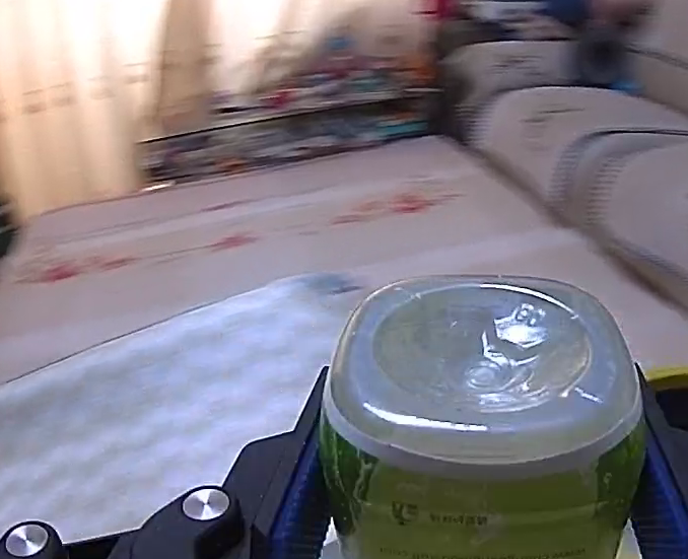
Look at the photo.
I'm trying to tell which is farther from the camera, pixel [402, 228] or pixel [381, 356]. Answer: pixel [402, 228]
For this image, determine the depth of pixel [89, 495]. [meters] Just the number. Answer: 0.37
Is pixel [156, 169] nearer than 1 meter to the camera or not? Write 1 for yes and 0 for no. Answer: 0
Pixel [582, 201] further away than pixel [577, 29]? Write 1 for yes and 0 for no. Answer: 0
